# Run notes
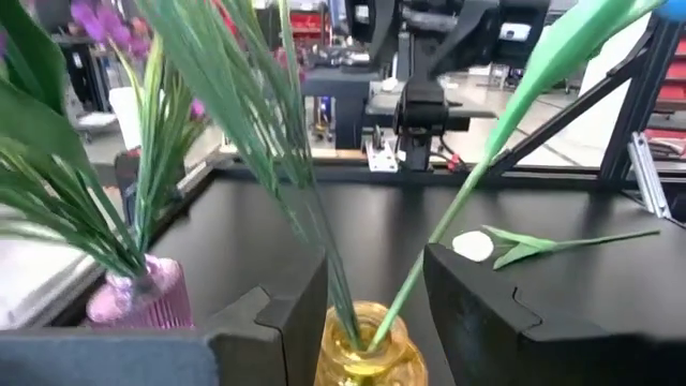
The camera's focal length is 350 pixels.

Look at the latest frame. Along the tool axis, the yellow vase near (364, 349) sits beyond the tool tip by 4 centimeters.
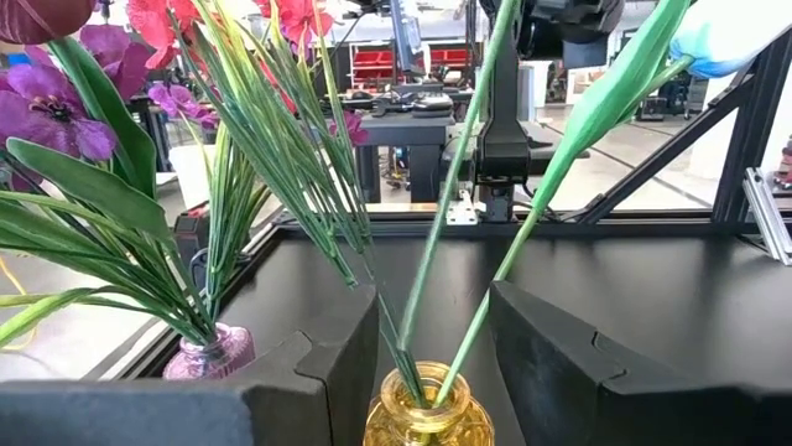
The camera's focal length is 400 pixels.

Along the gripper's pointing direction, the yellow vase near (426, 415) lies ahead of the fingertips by 5 centimeters.
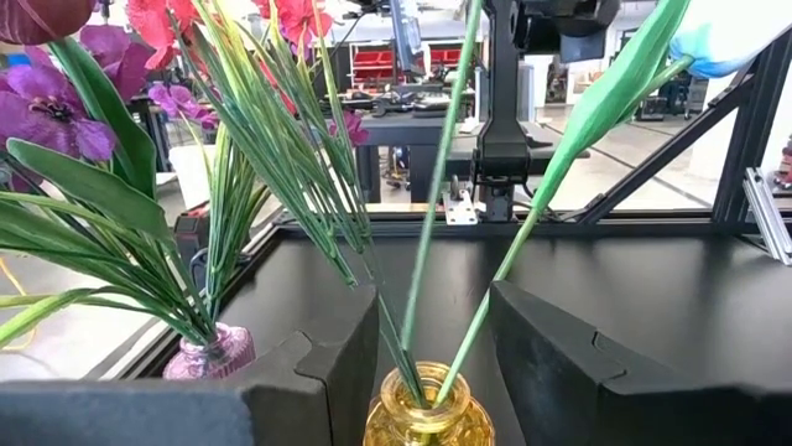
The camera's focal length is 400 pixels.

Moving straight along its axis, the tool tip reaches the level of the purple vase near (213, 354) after 13 centimeters.
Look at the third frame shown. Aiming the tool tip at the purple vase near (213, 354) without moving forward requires 14 centimeters left and 12 centimeters down.
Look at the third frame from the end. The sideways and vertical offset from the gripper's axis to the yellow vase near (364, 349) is 0 centimeters left and 7 centimeters down.
